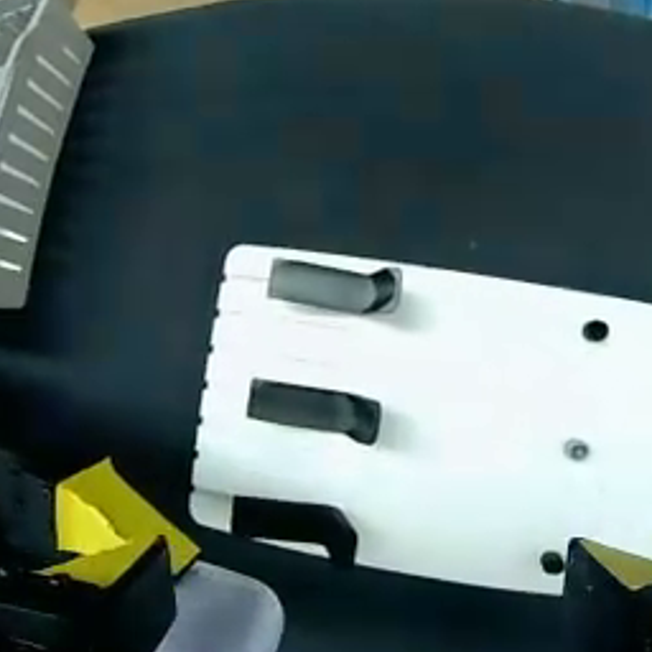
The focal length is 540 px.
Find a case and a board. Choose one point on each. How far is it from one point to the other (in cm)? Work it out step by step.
Case: pixel (212, 640), depth ≈ 10.5 cm
Board: pixel (640, 401), depth ≈ 25.2 cm
Difference in the image plane ≈ 17.9 cm
Depth difference = 25.2 − 10.5 = 14.7 cm
Total distance = √(difference in the image plane² + depth difference²) = √(17.9² + 14.7²) = 23.2 cm
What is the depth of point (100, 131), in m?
0.326
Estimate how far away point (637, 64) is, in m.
0.270
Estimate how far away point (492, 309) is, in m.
0.267
